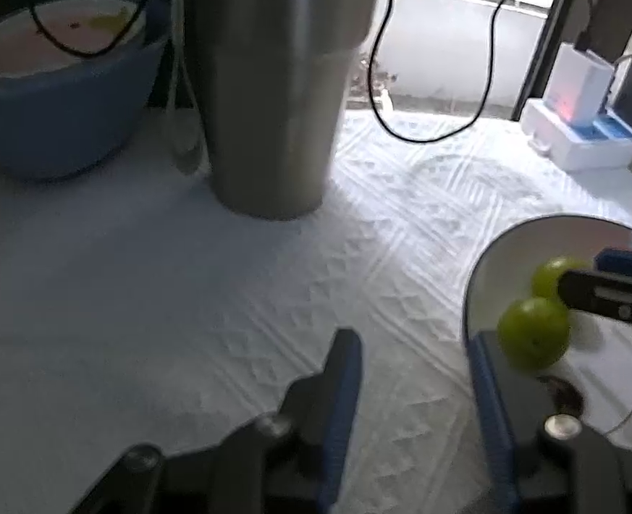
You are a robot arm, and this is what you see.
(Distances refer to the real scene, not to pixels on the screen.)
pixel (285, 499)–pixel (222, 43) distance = 16.5 cm.
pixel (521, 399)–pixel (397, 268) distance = 14.2 cm.
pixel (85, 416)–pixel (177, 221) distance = 11.5 cm.
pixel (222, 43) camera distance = 16.7 cm.
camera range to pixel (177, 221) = 23.3 cm.
